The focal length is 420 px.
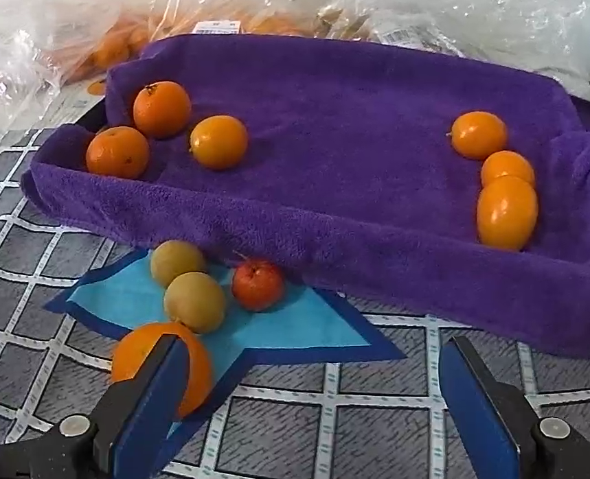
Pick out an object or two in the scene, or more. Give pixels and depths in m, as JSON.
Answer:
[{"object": "purple terry towel", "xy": [346, 176], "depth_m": 0.245}]

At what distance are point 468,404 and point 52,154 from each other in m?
0.257

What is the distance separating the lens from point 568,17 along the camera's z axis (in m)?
0.308

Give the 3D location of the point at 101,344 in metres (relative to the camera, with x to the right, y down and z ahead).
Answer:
(-0.090, 0.049, 0.180)

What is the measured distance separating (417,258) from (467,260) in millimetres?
20

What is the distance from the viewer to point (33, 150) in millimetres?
289

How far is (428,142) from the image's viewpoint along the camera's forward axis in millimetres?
263

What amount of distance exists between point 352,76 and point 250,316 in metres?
0.219

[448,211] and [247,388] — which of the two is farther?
[448,211]

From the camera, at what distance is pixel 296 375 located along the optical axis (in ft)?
0.554

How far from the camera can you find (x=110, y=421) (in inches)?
2.92

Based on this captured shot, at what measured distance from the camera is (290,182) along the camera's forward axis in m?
0.243

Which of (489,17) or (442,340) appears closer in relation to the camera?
(442,340)

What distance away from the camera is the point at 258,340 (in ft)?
0.594

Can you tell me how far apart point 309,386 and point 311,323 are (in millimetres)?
30

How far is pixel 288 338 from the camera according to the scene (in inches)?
7.11

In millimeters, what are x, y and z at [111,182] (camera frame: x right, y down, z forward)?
(-94, -28, 201)

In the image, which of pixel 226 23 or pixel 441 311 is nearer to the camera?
pixel 441 311
